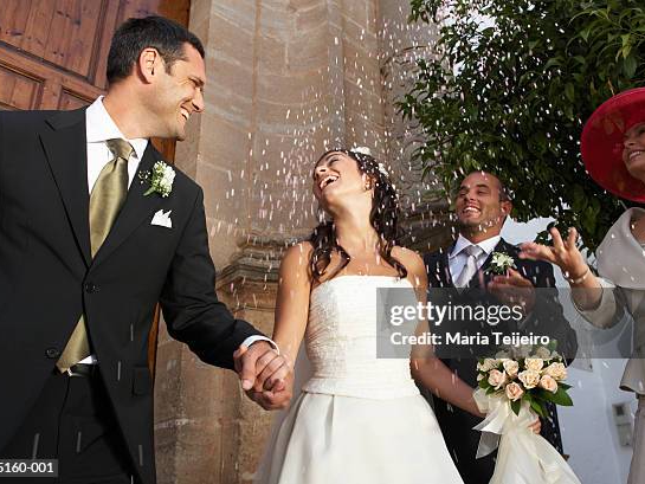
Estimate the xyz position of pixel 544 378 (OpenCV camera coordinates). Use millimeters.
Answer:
(887, 543, 2328)

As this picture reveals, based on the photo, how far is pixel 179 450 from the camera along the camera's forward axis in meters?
3.63

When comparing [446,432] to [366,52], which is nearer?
[446,432]

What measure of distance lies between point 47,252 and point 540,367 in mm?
1874

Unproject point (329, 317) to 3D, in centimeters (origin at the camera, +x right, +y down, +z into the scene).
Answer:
(3, 32, 242)

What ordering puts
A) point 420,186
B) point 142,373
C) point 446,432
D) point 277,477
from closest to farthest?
point 142,373, point 277,477, point 446,432, point 420,186

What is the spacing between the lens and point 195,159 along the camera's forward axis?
4392mm

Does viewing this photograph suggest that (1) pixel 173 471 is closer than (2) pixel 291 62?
Yes

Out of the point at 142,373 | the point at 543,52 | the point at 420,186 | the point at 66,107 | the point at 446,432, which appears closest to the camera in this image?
the point at 142,373

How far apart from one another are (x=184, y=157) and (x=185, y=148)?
0.27 ft

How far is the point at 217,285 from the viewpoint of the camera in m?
4.11

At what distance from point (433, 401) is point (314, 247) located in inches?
38.0

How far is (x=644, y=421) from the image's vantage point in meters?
2.20

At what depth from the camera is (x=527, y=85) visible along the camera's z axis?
11.5 feet

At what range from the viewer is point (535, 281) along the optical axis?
2853 millimetres

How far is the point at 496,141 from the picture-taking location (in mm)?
3449

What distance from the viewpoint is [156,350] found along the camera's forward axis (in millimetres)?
4091

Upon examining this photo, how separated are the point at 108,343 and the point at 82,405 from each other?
18 centimetres

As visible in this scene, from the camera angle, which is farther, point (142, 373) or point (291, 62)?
point (291, 62)

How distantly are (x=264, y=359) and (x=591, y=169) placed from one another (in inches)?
79.8

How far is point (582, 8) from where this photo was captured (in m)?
2.97

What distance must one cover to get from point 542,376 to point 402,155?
3.14 metres

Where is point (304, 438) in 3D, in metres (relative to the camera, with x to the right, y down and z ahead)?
(-0.07, 0.73, 2.16)
